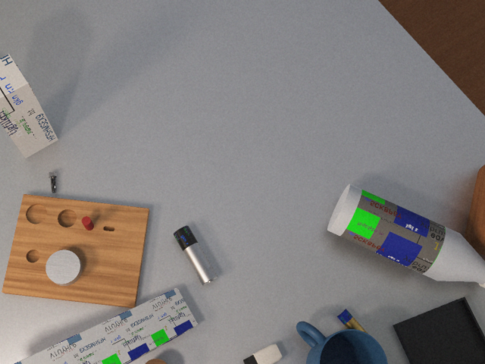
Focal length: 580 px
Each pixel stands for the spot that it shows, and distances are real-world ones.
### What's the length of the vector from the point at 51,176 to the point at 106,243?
0.11 m

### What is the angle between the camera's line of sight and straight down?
20 deg

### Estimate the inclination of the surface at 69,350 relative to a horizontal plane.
33 deg

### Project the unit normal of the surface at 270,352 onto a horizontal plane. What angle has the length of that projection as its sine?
2 deg

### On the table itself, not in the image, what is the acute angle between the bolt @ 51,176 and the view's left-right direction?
79 deg

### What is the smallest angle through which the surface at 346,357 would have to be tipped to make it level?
0 deg

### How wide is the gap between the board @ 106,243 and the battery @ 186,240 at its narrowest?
0.03 m

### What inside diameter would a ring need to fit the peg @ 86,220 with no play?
0.01 m

